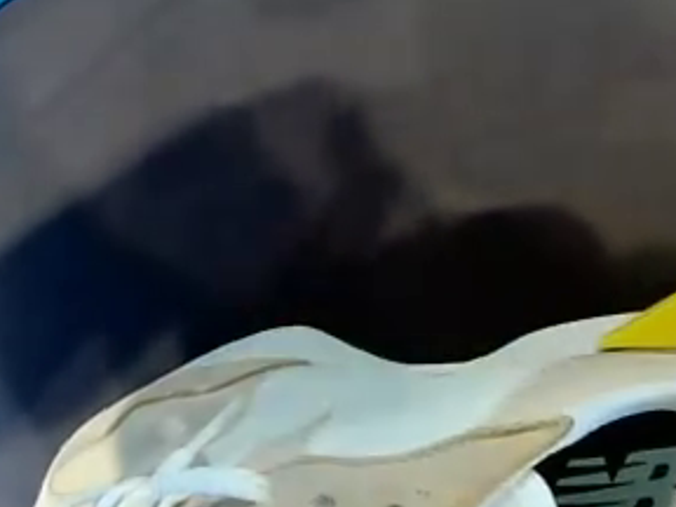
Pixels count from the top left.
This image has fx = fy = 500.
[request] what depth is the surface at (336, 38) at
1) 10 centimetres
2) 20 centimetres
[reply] 2
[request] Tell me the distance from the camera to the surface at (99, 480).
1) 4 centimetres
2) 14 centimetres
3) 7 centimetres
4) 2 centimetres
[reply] 2
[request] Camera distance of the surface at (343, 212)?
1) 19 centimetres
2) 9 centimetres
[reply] 1
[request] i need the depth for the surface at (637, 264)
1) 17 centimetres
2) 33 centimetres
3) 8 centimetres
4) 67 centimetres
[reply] 1
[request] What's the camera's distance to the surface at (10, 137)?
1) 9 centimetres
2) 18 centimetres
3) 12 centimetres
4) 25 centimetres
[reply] 4
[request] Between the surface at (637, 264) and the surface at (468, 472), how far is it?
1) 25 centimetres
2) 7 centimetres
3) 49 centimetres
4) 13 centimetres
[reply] 4
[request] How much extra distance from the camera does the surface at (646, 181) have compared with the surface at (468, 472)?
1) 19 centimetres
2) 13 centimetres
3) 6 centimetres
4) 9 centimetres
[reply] 4
